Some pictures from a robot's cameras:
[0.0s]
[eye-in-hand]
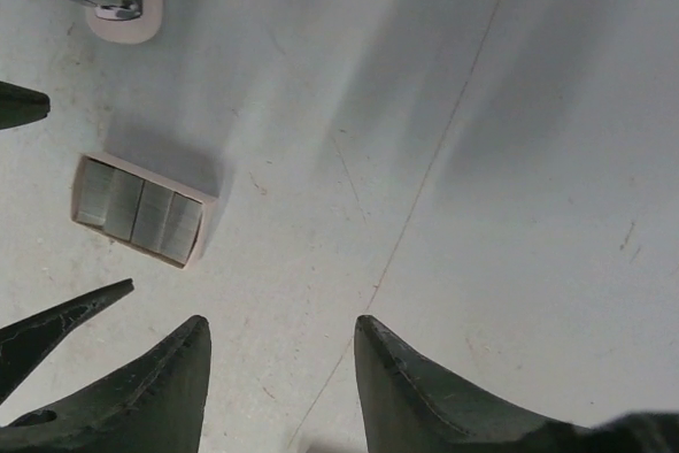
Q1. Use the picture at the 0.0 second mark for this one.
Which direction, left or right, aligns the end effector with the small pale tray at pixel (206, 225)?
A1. left

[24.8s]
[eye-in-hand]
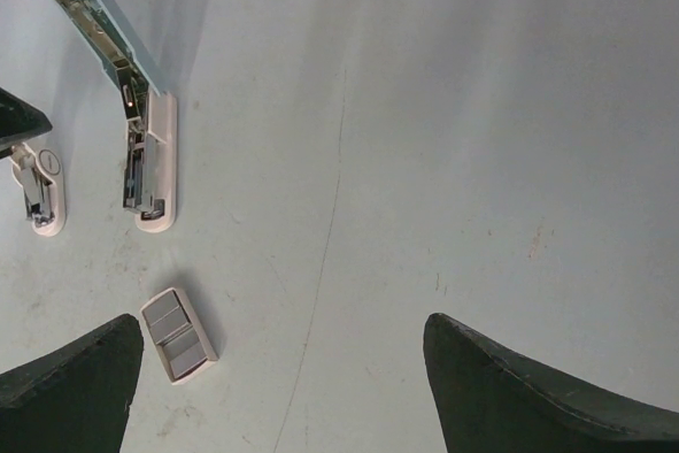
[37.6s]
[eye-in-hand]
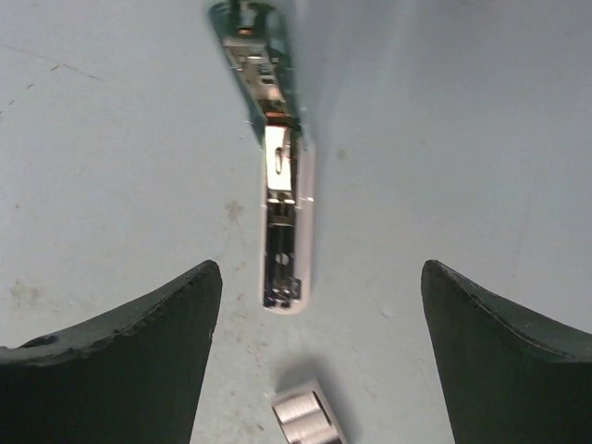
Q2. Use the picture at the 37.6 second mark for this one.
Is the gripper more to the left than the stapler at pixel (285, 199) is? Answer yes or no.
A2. No

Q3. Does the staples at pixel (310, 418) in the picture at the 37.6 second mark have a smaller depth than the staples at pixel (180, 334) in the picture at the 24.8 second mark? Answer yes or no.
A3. Yes

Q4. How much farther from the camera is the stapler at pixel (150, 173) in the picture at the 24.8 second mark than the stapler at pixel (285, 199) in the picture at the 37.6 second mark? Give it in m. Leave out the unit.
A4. 0.128

